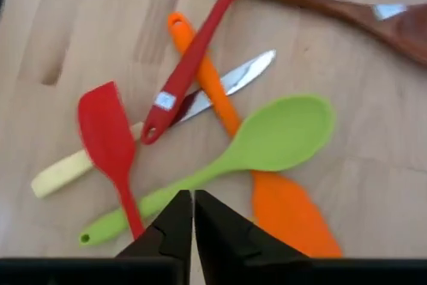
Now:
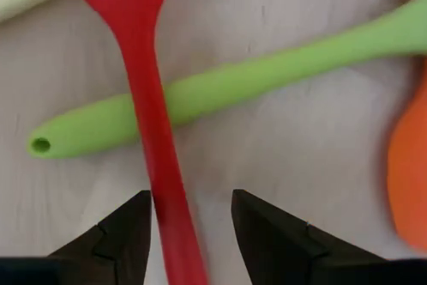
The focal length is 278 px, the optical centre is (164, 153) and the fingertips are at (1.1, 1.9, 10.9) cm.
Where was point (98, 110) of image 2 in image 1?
[110, 216]
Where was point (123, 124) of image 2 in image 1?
[121, 221]
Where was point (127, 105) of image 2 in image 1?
[122, 211]
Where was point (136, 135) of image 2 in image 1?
[127, 225]
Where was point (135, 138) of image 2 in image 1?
[127, 227]
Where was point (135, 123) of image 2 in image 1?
[126, 219]
